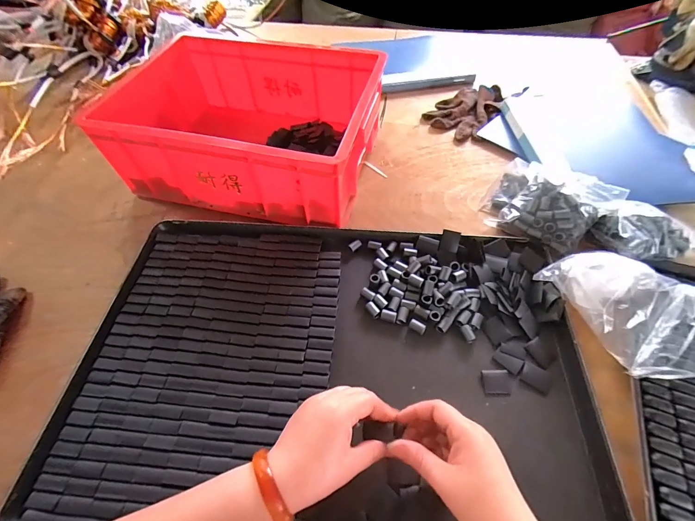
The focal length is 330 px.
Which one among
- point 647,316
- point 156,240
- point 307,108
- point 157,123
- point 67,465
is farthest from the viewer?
point 307,108

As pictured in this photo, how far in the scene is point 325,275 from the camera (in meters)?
0.47

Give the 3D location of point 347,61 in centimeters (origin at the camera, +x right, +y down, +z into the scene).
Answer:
(0.0, -35.0, 58.9)

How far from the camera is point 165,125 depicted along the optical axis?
2.032 feet

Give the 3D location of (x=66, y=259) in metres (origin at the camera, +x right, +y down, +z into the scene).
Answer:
(-0.416, -0.002, 0.493)

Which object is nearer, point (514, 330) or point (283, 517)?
point (283, 517)

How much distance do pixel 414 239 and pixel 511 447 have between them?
285 mm

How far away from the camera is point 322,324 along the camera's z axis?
432mm

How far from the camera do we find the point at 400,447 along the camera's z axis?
30.4 centimetres

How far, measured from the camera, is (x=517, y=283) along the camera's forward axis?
0.45 meters

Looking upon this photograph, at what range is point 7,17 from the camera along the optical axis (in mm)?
1066

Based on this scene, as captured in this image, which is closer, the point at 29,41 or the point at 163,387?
the point at 163,387

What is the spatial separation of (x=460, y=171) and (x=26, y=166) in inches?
32.65

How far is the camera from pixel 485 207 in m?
0.57

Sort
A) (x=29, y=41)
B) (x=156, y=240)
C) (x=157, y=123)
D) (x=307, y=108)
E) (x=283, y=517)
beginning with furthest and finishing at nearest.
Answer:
1. (x=29, y=41)
2. (x=307, y=108)
3. (x=157, y=123)
4. (x=156, y=240)
5. (x=283, y=517)

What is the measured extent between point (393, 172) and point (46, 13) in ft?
3.14

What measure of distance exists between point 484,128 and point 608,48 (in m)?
0.58

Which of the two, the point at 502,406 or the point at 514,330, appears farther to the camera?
the point at 514,330

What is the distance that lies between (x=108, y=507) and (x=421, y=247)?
0.47 m

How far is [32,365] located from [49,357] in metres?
0.02

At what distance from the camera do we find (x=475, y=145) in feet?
2.16

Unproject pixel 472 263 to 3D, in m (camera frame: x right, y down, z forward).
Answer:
(0.175, 0.004, 0.470)

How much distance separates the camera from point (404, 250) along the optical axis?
498 millimetres
